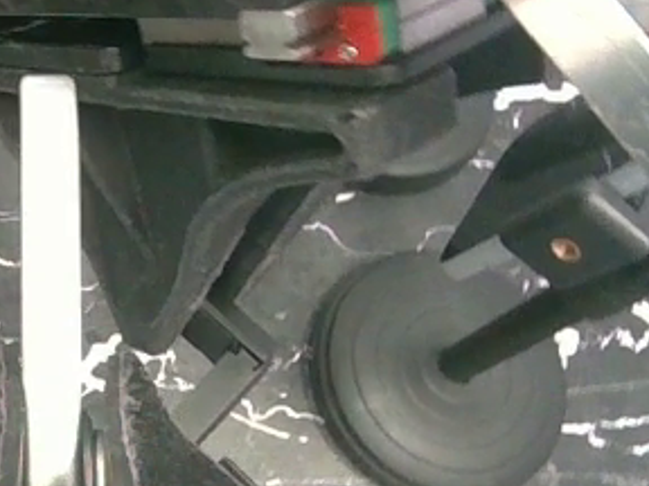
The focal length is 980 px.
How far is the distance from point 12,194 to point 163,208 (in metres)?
0.255

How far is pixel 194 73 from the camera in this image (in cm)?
15.4

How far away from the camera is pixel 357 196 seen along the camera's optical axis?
479 mm

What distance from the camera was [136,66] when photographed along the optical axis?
16.2 cm

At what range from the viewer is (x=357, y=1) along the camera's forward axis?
0.128 metres

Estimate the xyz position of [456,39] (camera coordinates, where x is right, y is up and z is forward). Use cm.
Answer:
(1.7, 2.8, 14.1)

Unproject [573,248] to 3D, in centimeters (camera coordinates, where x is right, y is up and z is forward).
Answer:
(6.3, -0.2, 28.1)

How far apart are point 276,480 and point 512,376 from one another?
0.113m

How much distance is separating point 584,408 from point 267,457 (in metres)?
0.151

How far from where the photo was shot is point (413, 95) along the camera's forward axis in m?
0.141

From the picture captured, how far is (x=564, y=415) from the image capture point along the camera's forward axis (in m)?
0.474

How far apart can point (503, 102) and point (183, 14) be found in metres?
0.405

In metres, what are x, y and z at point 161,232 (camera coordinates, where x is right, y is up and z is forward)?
(-0.033, 0.002, 0.196)

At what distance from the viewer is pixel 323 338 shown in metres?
0.436

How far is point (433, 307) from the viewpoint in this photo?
1.491 ft

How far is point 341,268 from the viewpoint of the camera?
18.21 inches

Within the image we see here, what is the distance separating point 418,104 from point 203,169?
0.046 metres

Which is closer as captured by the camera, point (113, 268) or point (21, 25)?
point (21, 25)

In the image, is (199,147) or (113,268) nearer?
(199,147)

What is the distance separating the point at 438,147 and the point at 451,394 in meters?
0.122
